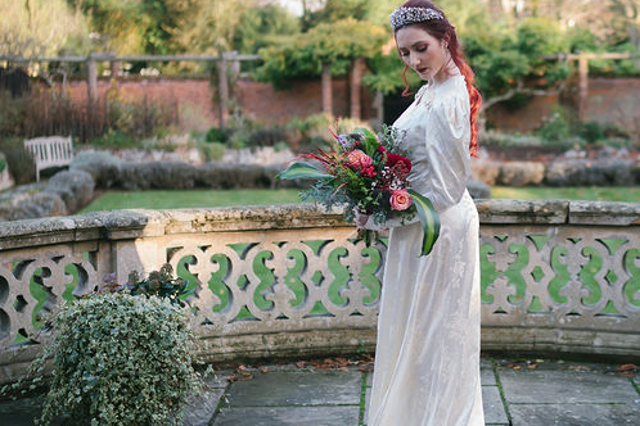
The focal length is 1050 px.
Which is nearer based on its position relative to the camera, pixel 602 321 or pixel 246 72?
pixel 602 321

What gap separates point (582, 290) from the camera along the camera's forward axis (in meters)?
6.26

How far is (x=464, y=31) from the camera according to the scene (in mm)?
24918

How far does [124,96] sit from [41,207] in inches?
443

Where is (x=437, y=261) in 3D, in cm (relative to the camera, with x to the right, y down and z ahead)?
(45, 19, 401)

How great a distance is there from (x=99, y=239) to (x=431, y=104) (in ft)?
8.62

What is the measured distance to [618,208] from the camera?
5.96m

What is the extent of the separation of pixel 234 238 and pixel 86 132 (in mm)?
17510

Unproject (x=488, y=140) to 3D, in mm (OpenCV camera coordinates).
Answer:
(3554, -1529, 21832)

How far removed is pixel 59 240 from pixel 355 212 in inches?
91.8

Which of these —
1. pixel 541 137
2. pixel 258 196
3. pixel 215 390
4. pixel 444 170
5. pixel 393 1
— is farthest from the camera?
pixel 393 1

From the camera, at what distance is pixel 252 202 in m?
16.9

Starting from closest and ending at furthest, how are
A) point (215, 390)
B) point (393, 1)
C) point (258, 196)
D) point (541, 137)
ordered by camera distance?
1. point (215, 390)
2. point (258, 196)
3. point (541, 137)
4. point (393, 1)

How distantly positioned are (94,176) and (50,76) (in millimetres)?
8095

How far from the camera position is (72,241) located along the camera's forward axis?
5.90 m

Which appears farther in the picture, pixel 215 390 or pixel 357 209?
pixel 215 390

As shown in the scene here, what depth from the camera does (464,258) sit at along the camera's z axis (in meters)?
4.05

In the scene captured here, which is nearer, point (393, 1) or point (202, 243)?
point (202, 243)

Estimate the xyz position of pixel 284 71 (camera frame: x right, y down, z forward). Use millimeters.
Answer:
(-816, -3360, 25053)

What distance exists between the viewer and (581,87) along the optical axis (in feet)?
79.8

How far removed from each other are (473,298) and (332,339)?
232 centimetres

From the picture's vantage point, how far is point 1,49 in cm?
2652

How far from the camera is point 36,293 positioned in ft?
33.7
